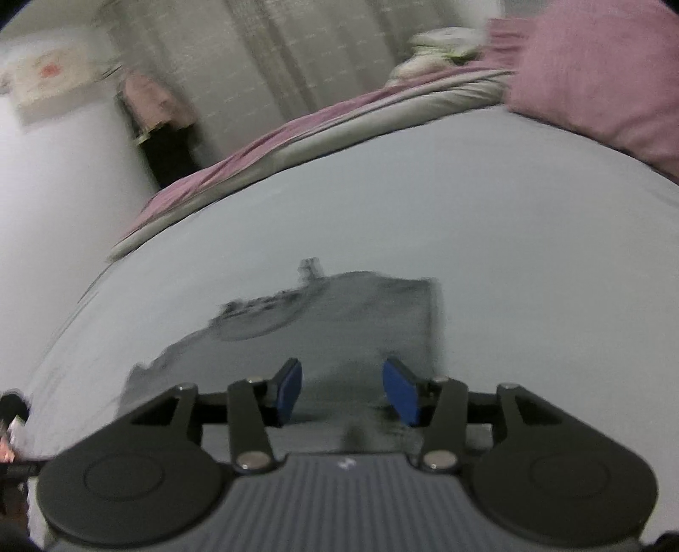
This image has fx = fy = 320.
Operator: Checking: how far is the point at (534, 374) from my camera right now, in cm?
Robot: 16.6
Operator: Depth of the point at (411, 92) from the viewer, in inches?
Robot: 28.9
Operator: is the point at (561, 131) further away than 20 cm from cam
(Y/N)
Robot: Y
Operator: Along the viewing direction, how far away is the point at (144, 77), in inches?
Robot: 69.4
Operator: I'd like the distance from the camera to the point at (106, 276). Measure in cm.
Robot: 106.9
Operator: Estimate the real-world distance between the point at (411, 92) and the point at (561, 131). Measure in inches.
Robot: 18.4
